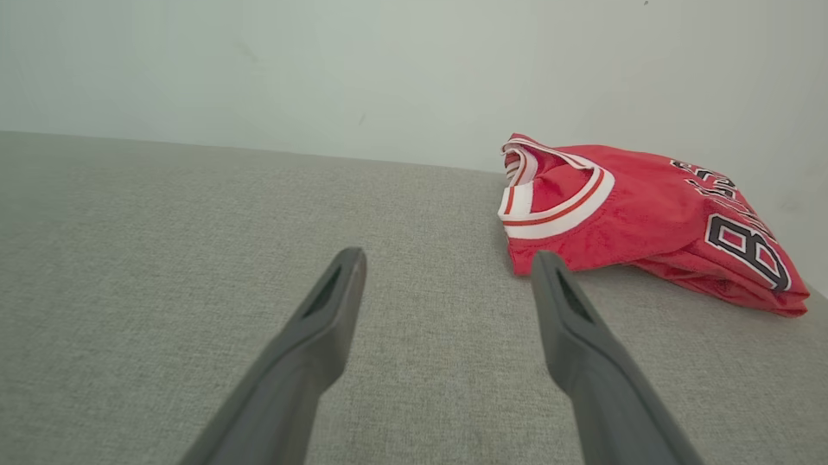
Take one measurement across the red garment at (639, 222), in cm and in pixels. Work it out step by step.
Actual size ≈ 18.9 cm
Endpoints: (502, 201), (778, 244)
Apparent size = √((778 − 502)² + (244 − 201)²) = 279 px
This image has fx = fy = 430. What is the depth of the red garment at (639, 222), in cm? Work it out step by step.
Distance from the camera = focal length × actual size / apparent size = 430 × 18.9 / 279 = 29.1 cm
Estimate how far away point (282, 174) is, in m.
0.418
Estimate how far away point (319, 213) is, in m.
0.347
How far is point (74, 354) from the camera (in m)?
0.220
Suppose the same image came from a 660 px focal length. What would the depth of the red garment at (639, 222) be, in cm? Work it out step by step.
Distance from the camera = focal length × actual size / apparent size = 660 × 18.9 / 279 = 44.7 cm
